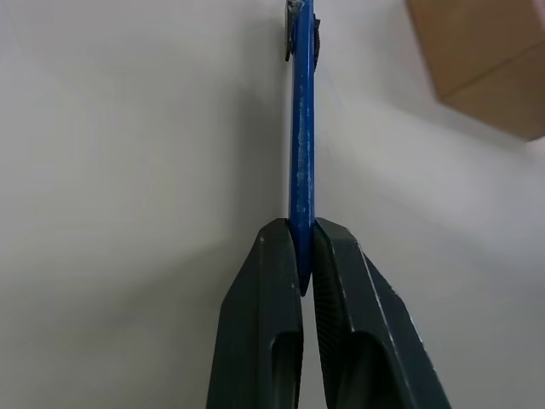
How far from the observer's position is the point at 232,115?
0.12 m

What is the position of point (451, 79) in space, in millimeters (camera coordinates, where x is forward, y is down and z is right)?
(192, -72, 105)

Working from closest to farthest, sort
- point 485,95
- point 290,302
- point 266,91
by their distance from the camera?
1. point 290,302
2. point 266,91
3. point 485,95

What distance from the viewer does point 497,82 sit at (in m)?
0.18

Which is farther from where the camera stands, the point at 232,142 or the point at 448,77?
the point at 448,77

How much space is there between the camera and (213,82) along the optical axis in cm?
11.6

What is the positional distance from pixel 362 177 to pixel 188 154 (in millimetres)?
68

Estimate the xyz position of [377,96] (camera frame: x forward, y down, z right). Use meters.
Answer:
(0.159, -0.051, 0.051)

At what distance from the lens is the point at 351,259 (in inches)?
2.79

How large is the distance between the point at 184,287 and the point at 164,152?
40 mm

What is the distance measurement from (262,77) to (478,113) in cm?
15.5

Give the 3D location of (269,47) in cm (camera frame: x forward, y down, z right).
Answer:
(13.6, -6.4, -0.1)

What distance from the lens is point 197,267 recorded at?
3.63 inches

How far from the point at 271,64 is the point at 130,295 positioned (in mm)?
100

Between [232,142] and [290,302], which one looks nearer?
[290,302]

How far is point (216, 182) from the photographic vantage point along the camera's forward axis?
103mm

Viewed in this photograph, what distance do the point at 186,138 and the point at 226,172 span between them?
16mm

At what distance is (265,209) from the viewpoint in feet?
0.35

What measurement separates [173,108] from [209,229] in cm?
4.1

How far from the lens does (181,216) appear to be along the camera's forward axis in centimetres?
9.5

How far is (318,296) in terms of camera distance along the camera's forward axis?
7.7cm

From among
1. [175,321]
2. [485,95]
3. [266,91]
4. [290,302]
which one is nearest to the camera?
[290,302]
